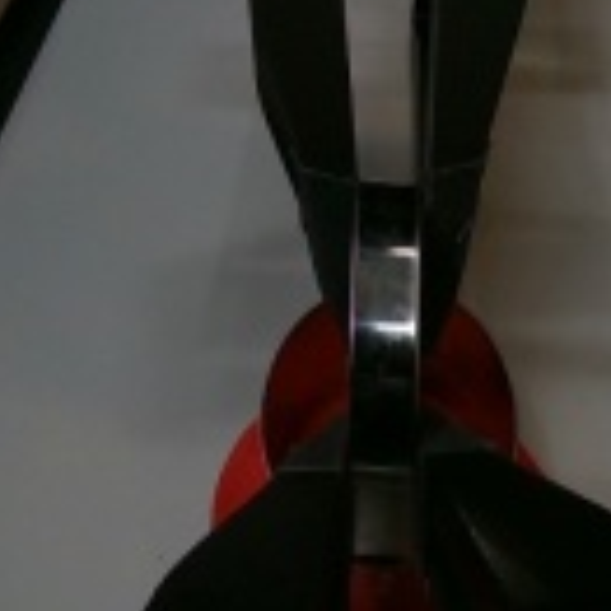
Tell me the distance from the camera to the spot at 132,67. I need it in cm. Number only.

28.9

The spot at 361,151 vs the spot at 576,468: is the first one nearer the camera? Yes or no?

no

Estimate, in the real 3D scene, the distance from the spot at 361,151 to the spot at 576,468. I need it in cm. Number only.

11.2

